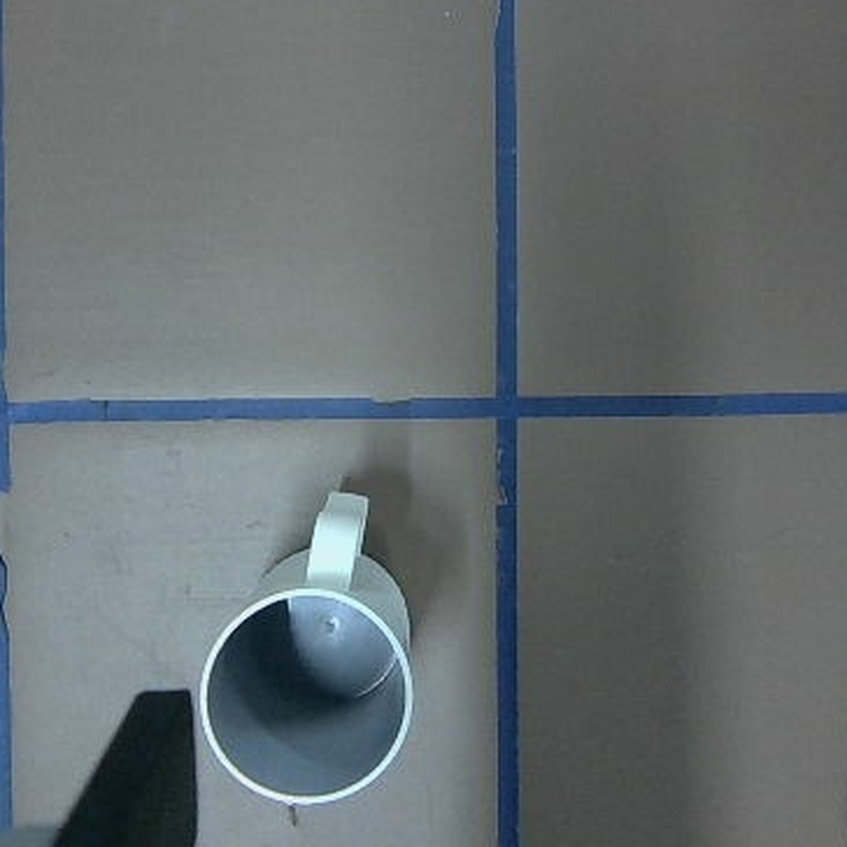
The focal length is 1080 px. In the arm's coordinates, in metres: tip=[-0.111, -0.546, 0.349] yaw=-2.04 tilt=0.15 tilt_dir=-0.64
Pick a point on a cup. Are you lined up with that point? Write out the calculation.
Cup: at (310, 687)
Spot straight below the gripper: (447, 474)
Error right in the picture: about -0.067 m
Error up in the picture: about -0.099 m
Picture right, in the arm's axes = (cos(yaw), sin(yaw)) = (cos(-2.04), sin(-2.04)) = (-0.452, -0.892)
Picture up, in the arm's axes = (-sin(yaw), cos(yaw)) = (0.892, -0.452)
Move = error right * picture right + error up * picture up = -0.067 * (-0.452, -0.892) + (-0.099) * (0.892, -0.452) = (-0.058, 0.105) m
New position = tip + move = (-0.111, -0.546) + (-0.058, 0.105) = (-0.169, -0.441) m
Distance to move = sqrt((-0.058)^2 + 0.105^2) = 0.120 m
Lined up (within 0.02 m)? 0.120 >= 0.02, so no
